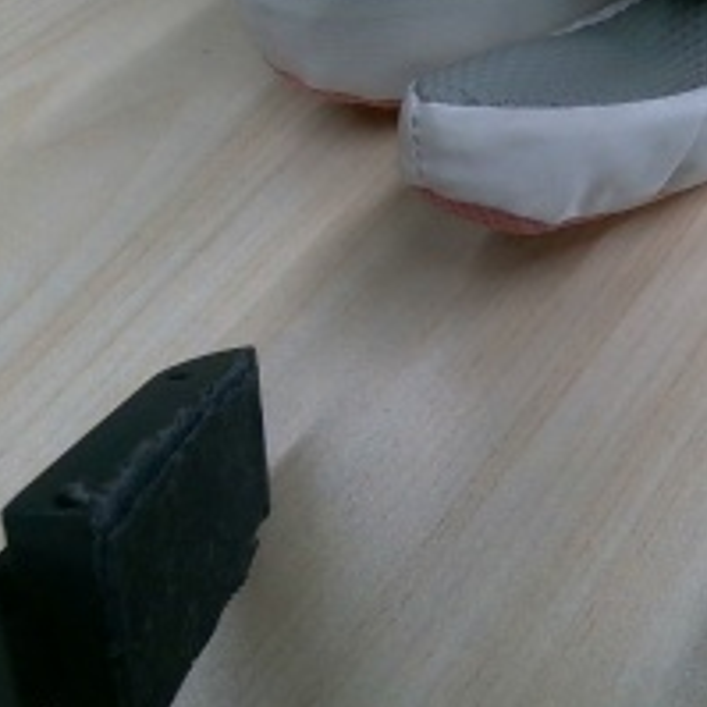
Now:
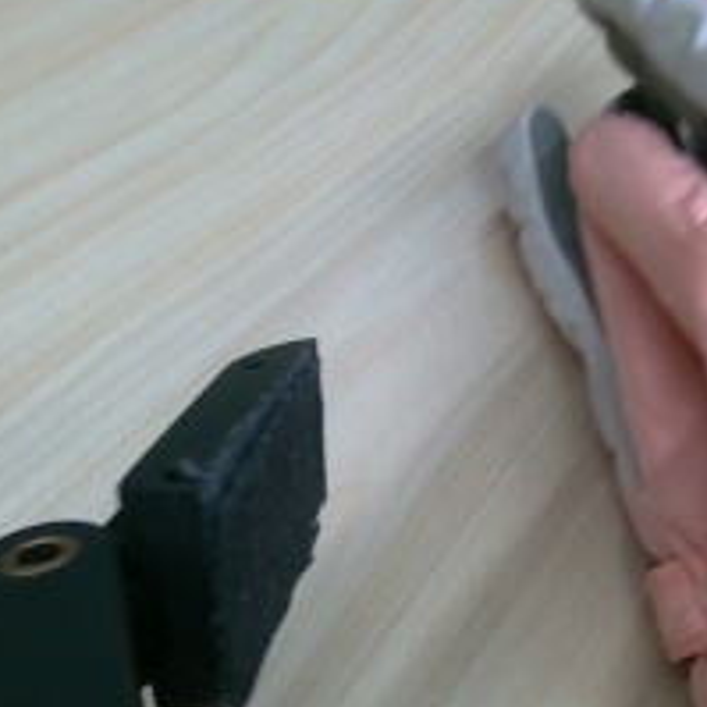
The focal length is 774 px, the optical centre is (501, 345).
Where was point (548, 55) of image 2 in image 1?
out of view
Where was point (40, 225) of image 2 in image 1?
out of view
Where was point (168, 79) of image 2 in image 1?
out of view
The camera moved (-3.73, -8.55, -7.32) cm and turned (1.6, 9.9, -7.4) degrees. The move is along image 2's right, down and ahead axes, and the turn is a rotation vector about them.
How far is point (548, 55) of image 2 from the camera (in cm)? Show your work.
Same point in image 1: out of view, so can't triangulate
Depth ≈ 30.5 cm
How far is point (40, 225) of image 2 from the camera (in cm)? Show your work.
Same point in image 1: out of view, so can't triangulate
Depth ≈ 21.8 cm
